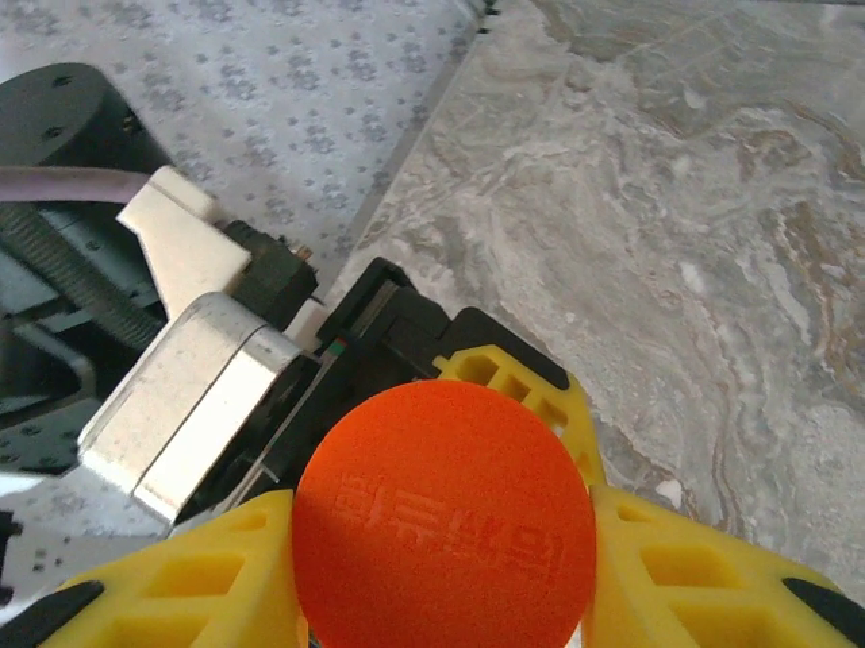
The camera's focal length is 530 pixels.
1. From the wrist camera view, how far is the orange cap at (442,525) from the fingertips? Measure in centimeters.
It's 1.5 cm.
